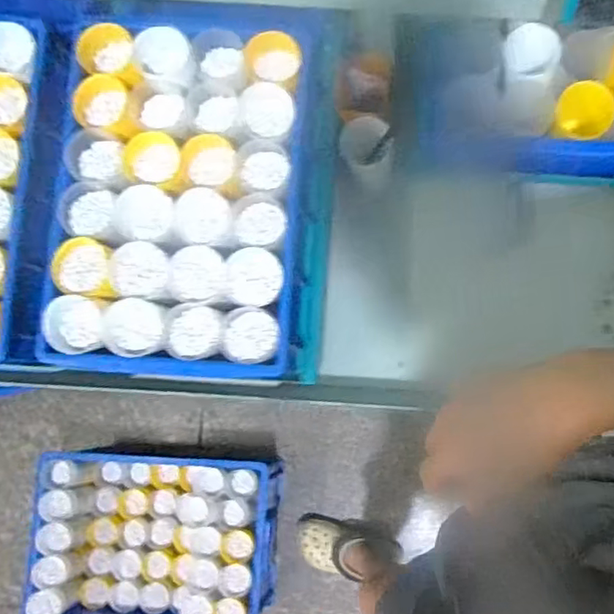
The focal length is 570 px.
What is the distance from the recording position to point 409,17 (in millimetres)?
666

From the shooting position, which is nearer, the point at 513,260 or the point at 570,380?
the point at 570,380

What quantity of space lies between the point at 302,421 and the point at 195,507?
0.288 m

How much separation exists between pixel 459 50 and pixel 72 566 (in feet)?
3.990

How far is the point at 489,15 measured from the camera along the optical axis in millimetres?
618

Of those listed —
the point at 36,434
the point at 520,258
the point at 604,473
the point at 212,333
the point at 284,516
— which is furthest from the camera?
the point at 36,434

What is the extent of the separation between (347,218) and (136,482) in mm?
834

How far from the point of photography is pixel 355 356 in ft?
2.518

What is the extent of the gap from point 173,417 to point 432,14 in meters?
1.030

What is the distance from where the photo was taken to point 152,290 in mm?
670

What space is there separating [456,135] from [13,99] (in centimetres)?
51.7

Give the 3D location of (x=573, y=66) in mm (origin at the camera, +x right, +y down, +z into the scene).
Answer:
(305, -271, 622)

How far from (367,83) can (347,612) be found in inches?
43.59

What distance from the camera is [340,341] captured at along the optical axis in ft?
2.541

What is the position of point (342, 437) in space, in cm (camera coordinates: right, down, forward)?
(9.2, 30.6, 132.2)

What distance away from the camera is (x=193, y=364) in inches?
26.60

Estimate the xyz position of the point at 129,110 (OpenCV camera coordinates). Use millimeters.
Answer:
(-192, -223, 731)

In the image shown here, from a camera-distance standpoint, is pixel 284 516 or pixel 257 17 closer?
pixel 257 17

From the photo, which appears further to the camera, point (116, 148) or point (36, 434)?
point (36, 434)

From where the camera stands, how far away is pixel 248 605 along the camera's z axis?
1.153m

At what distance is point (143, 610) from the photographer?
4.063 ft

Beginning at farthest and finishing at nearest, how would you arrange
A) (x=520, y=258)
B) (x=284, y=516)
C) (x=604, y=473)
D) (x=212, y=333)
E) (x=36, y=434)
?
(x=36, y=434) → (x=284, y=516) → (x=520, y=258) → (x=212, y=333) → (x=604, y=473)

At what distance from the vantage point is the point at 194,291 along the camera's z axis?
668 mm
